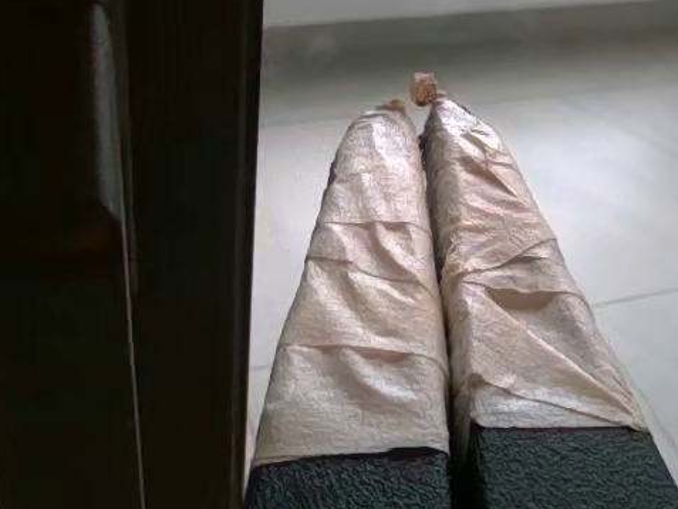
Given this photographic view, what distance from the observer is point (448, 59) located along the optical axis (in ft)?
6.630

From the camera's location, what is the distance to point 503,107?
6.369 ft

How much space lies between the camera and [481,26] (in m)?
2.108

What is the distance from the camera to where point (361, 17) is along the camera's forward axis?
190.7 cm

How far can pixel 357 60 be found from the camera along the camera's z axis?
195.6cm

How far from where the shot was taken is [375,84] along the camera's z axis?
1.916 m

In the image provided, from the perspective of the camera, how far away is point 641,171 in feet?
6.121

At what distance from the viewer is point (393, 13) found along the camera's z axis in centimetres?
193.1

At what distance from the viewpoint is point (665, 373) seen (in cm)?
150.9
